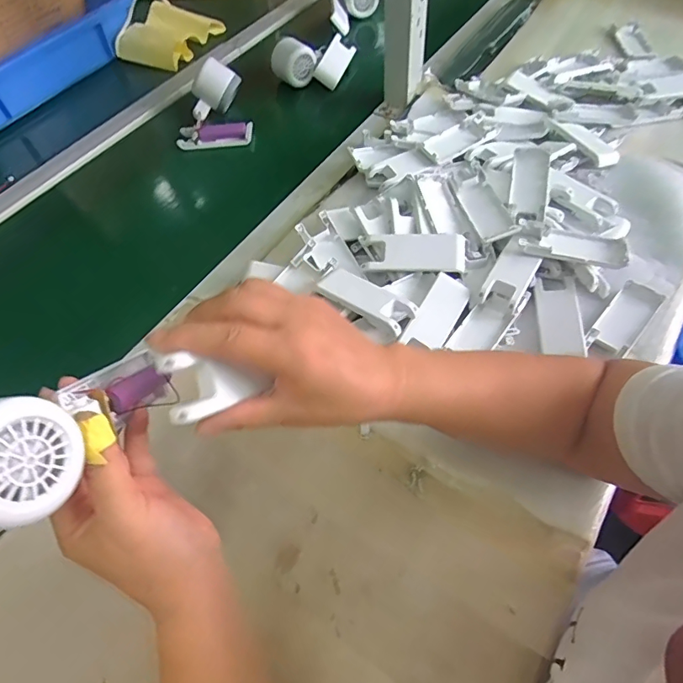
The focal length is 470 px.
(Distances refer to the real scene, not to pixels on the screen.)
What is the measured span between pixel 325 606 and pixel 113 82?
880 millimetres

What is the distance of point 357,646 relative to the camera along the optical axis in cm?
34.0

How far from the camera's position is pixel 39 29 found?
766mm

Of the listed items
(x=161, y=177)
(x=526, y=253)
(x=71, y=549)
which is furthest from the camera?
(x=161, y=177)

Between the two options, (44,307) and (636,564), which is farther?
(44,307)

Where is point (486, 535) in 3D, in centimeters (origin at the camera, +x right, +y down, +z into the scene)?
(11.5, 15.3, 37.5)

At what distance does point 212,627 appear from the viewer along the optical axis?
25.3 centimetres

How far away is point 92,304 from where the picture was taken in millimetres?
1007

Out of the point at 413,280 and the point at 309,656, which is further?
the point at 413,280

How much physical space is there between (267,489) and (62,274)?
0.81 m

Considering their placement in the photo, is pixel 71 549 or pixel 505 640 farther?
pixel 505 640

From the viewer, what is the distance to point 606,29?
2.537ft

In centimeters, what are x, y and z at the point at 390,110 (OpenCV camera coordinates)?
(7.1, -33.2, 68.2)

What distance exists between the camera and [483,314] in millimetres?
467

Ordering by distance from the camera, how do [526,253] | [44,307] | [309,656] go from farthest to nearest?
[44,307], [526,253], [309,656]

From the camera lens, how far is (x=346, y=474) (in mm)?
405

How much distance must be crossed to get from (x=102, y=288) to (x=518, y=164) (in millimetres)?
852

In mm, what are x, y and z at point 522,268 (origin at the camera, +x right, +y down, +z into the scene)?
(180, -72, 472)

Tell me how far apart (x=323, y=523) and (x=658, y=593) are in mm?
227

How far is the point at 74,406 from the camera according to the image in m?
0.26

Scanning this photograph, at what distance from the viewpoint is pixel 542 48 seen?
2.611 ft

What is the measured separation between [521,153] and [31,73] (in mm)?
726

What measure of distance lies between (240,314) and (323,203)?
35.6cm
